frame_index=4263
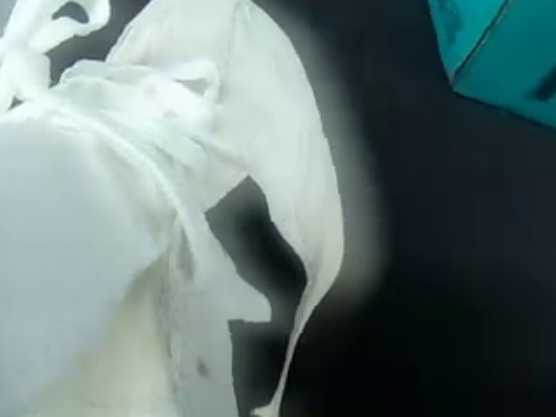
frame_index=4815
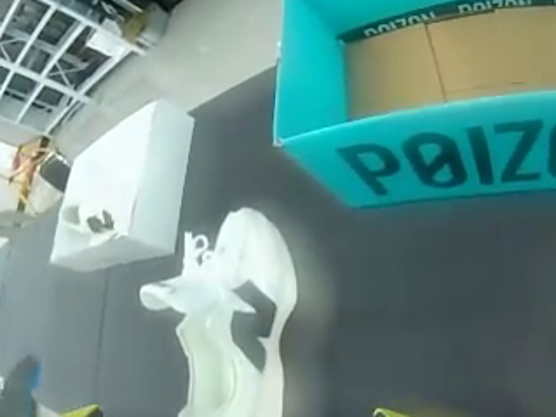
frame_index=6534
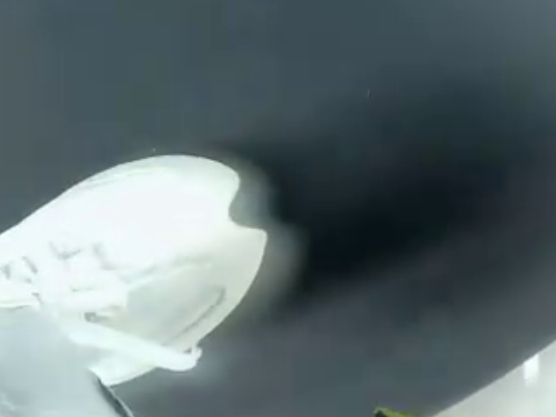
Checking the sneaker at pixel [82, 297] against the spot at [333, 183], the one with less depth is the sneaker at pixel [82, 297].
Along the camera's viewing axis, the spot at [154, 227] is 13.7 centimeters out.
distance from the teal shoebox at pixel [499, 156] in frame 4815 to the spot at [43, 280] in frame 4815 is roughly 126.3 centimeters
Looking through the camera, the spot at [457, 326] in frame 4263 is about 17.5 centimeters away.
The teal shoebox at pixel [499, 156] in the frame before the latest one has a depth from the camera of 28.7 centimeters.
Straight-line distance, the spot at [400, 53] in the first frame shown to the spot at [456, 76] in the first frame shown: 3.9 centimeters.
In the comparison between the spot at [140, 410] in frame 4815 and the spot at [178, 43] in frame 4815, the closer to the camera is the spot at [140, 410] in frame 4815.
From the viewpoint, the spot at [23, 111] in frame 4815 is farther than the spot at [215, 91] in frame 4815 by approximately 160.1 centimeters.
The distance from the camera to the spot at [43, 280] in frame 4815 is 103.4 centimeters.
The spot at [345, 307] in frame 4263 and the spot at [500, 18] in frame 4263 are 17.1 centimeters apart.
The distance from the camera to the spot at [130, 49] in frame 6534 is 18.6 centimeters.
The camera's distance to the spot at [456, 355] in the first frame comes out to 17.1 centimeters.
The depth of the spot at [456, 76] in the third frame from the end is 20.0 centimeters.
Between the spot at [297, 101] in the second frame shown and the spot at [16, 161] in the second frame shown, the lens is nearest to the spot at [297, 101] in the second frame shown.
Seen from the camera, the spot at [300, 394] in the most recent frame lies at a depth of 21.2 centimeters.
